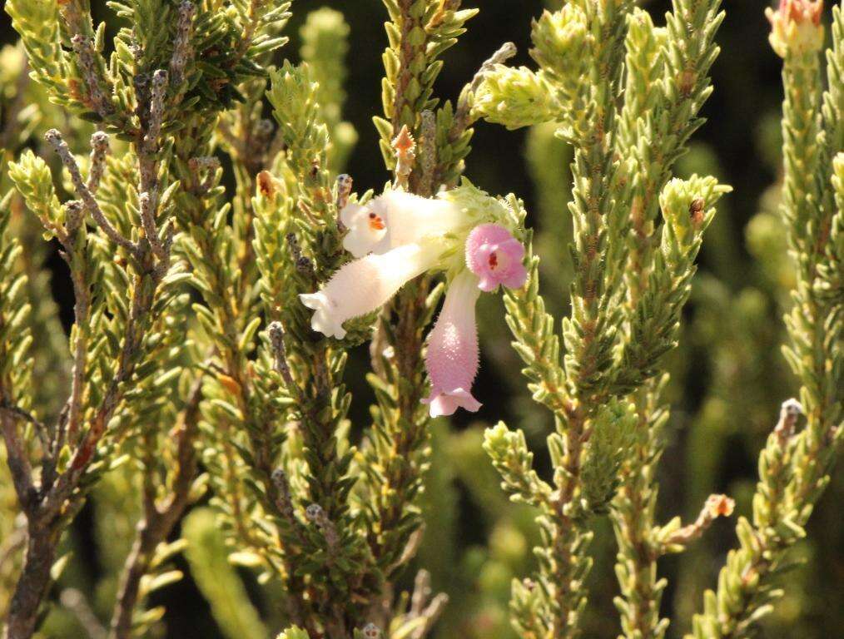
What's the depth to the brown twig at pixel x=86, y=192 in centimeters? 20.3 cm
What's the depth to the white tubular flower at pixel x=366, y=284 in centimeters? 20.7 cm
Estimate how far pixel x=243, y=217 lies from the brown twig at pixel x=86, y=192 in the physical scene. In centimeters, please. 6.4 cm
